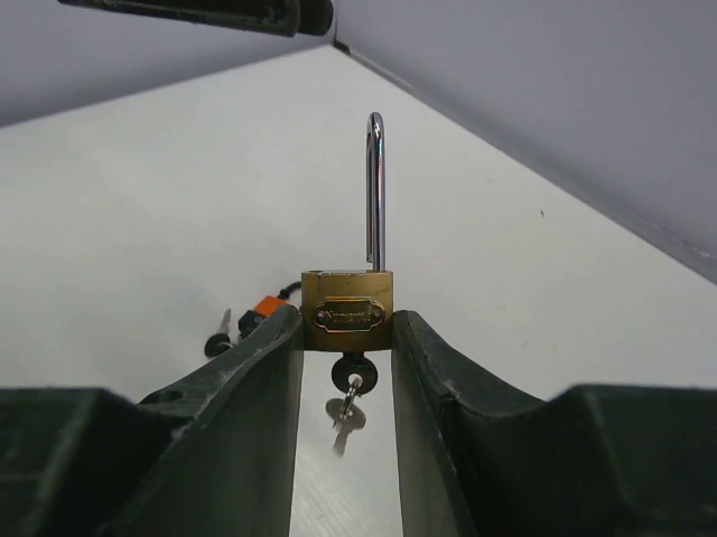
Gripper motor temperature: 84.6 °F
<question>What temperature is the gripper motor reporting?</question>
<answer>84.6 °F</answer>
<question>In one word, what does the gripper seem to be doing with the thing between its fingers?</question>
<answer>Holding</answer>
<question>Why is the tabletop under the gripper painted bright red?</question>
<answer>It isn't red; it's whitish.</answer>
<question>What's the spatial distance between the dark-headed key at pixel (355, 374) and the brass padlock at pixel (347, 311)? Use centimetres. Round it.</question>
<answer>2cm</answer>
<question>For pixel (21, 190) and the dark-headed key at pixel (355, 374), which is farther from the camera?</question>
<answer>pixel (21, 190)</answer>
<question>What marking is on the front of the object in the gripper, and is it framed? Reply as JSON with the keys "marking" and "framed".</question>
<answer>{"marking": "lettering", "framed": true}</answer>
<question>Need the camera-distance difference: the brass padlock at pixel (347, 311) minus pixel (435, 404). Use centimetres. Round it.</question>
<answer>7cm</answer>
